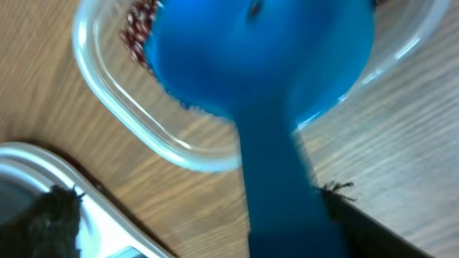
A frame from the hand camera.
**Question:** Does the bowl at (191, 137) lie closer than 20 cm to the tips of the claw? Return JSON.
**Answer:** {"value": true}

